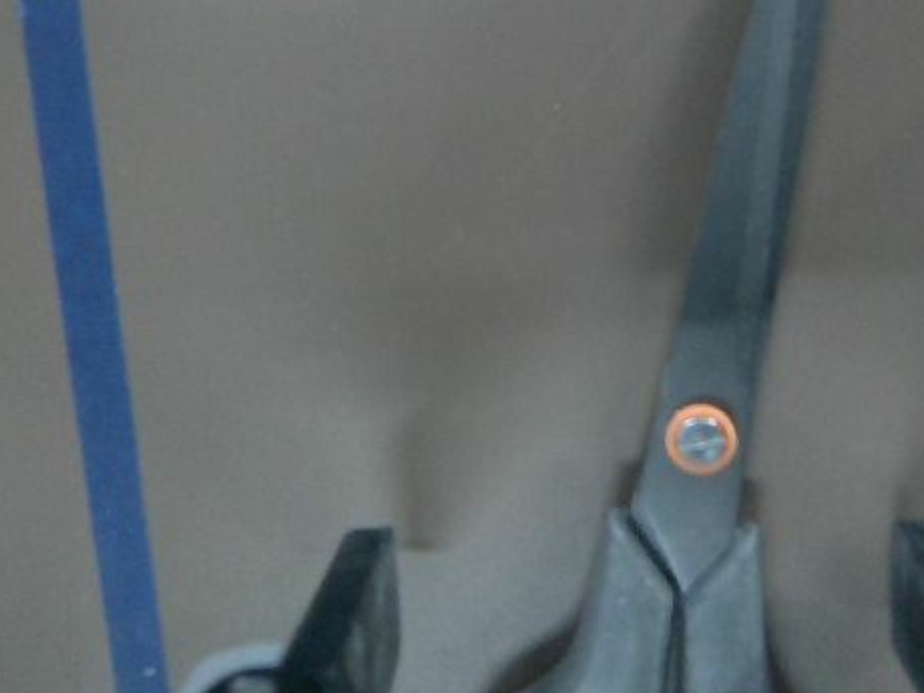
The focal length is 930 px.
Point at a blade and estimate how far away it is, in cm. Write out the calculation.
Location: (683, 511)
Endpoints: (701, 217), (785, 237)
Size in pixels = √((785 - 701)² + (237 - 217)²) = 86 px
Physical size ≈ 1.3 cm
Distance from the camera = focal length × physical size / size in pixels = 930 × 1.3 / 86 = 14.1 cm
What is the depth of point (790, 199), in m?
0.136
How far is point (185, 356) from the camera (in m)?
0.151
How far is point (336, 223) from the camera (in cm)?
14.5
